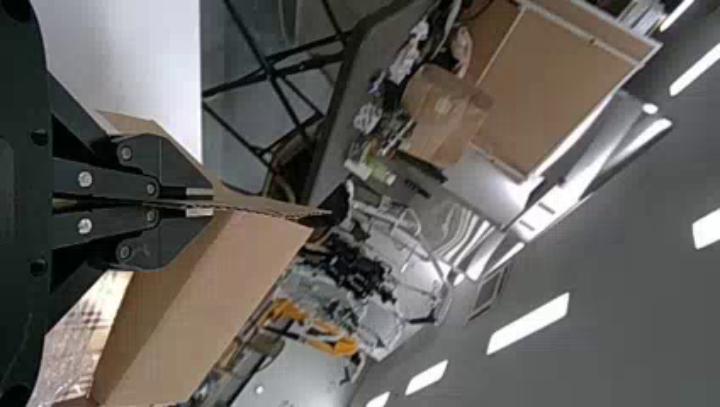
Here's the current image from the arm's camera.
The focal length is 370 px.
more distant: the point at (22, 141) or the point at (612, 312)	the point at (612, 312)
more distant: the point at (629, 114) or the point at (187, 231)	the point at (629, 114)
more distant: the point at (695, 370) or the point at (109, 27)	the point at (695, 370)
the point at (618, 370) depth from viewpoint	235 centimeters
